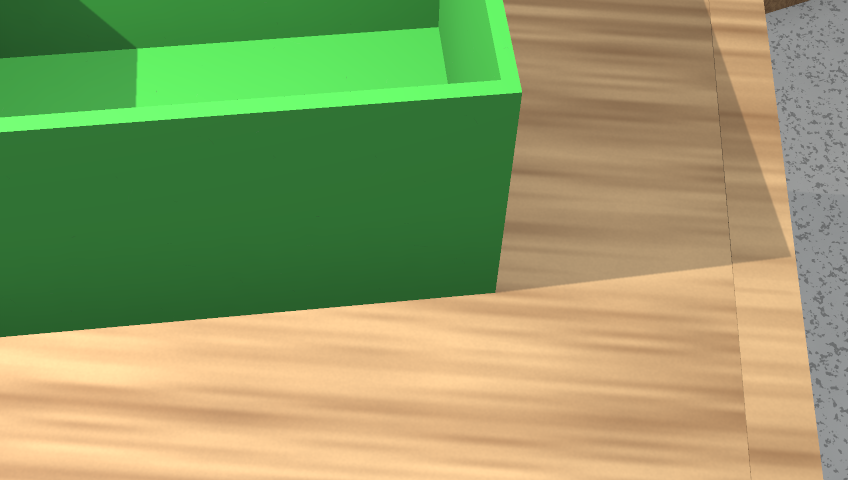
**Question:** hey which is further back, the surface at (339, 101) or the surface at (105, 263)
**Answer:** Of the surface at (339, 101) and the surface at (105, 263), the more distant from the viewpoint is the surface at (105, 263).

**Question:** Depth estimate for the surface at (798, 405), please. In cm, please.
**Answer:** Measured from the camera, the surface at (798, 405) is 26.1 cm away.

**Question:** Measure the surface at (222, 405) to the surface at (798, 405), straight line. In cm, please.
**Answer:** The distance of the surface at (222, 405) from the surface at (798, 405) is about 13.0 cm.

